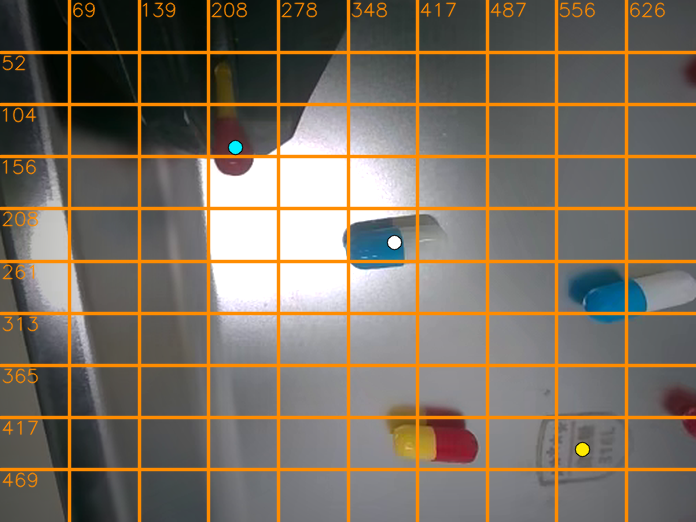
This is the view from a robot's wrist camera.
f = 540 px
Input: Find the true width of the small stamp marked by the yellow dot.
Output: 23 millimetres
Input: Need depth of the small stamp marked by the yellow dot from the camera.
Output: 130 millimetres
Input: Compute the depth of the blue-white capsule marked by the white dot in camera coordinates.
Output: 107 millimetres
